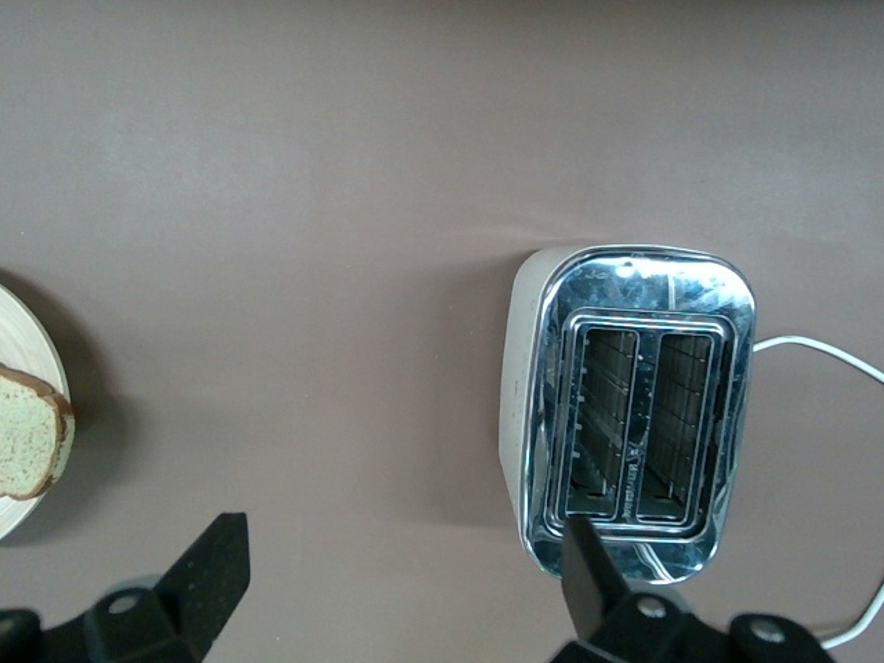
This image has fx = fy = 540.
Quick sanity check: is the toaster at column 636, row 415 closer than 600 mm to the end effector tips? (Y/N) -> Y
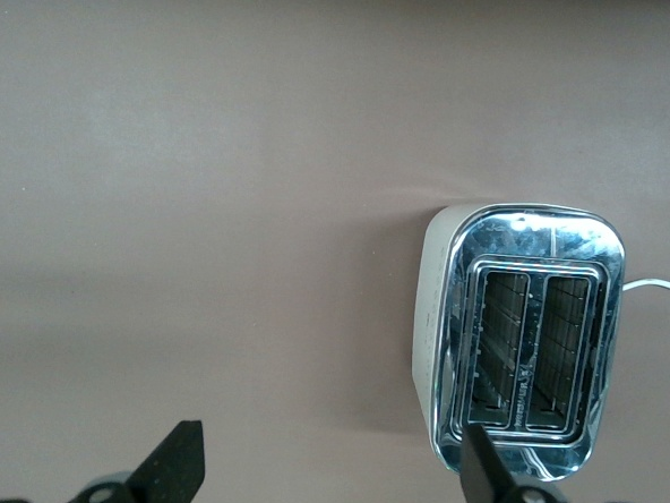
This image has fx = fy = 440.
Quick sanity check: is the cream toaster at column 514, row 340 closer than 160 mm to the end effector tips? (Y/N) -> N
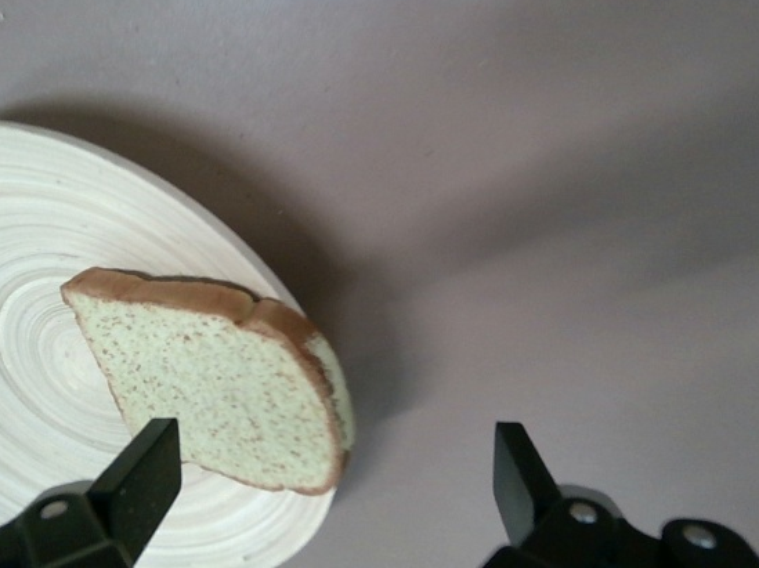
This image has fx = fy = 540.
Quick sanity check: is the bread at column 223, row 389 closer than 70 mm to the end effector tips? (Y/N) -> N
